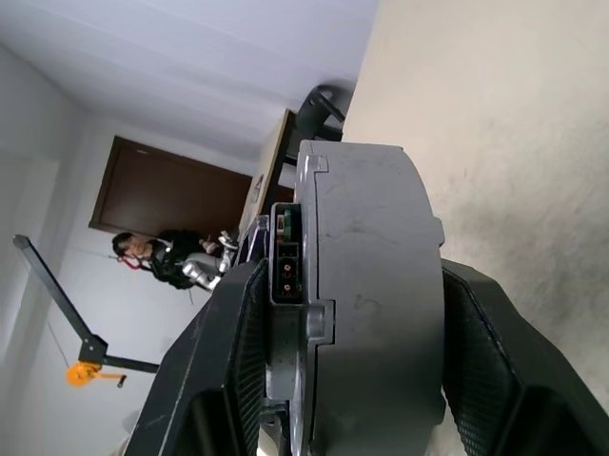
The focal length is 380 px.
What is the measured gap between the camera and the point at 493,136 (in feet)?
0.933

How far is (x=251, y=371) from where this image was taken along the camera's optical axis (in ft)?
0.224

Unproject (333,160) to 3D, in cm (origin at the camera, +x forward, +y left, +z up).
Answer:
(9.3, -0.8, 1.7)

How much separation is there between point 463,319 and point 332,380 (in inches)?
1.12

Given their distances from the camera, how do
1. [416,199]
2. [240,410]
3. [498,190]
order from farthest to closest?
1. [498,190]
2. [416,199]
3. [240,410]

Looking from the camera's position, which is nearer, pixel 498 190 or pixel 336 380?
pixel 336 380

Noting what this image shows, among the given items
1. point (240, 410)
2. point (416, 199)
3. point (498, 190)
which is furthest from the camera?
point (498, 190)

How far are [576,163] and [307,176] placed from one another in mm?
196

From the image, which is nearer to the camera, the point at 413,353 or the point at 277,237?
the point at 413,353

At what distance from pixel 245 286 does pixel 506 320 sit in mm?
49

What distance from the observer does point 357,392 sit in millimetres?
72

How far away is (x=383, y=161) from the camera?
0.094 meters

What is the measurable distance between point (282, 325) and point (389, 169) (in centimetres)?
4.5

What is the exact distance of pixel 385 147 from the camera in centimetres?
10.0

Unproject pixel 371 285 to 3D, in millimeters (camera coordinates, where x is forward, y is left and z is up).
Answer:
(73, -13, -11)

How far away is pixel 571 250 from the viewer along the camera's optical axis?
0.639ft

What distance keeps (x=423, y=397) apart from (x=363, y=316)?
0.020m

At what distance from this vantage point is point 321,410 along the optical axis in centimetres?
7.3

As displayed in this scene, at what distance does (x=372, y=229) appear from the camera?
0.078 meters

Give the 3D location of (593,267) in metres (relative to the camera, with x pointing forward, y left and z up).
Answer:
(0.182, -0.142, -0.019)

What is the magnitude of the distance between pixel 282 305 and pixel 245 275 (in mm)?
10

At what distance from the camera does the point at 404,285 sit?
7.3 centimetres
